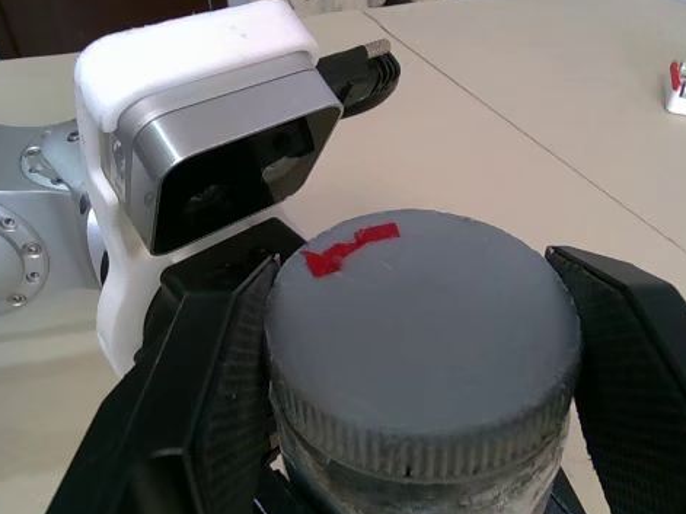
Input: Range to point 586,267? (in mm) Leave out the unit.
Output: 87
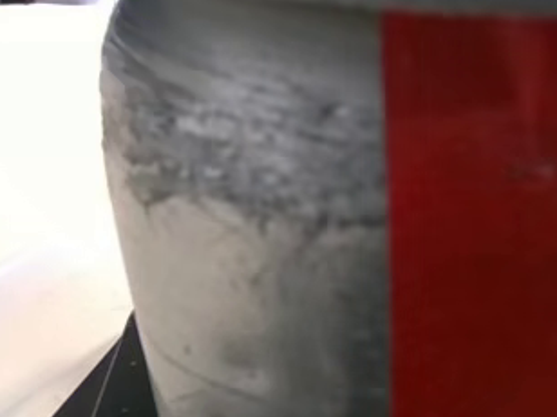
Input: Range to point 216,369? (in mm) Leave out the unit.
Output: 54
